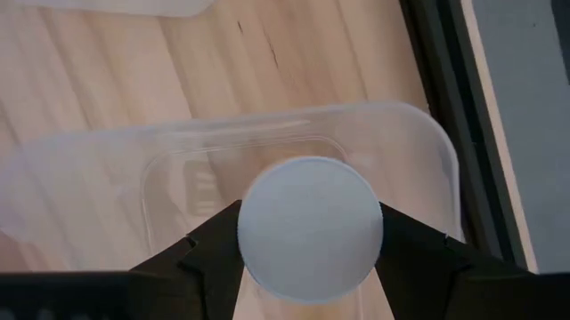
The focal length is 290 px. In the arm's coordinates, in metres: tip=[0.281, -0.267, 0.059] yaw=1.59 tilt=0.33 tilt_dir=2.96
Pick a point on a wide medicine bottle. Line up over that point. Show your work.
Wide medicine bottle: at (310, 228)
Spot straight below the gripper: (311, 210)
Error right in the image ≈ -0.004 m
Error up in the image ≈ -0.001 m
Image right, in the arm's axes = (cos(yaw), sin(yaw)) = (cos(1.59), sin(1.59)) = (-0.019, 1.000)
Image up, in the arm's axes = (-sin(yaw), cos(yaw)) = (-1.000, -0.019)
Move = error right * image right + error up * image up = -0.004 * (-0.019, 1.000) + (-0.001) * (-1.000, -0.019) = (0.001, -0.004) m
New position = tip + move = (0.281, -0.267) + (0.001, -0.004) = (0.282, -0.271) m
Distance to move = sqrt(0.001^2 + (-0.004)^2) = 0.004 m
Lined up before the move (within 0.02 m)? 0.004 < 0.02, so yes
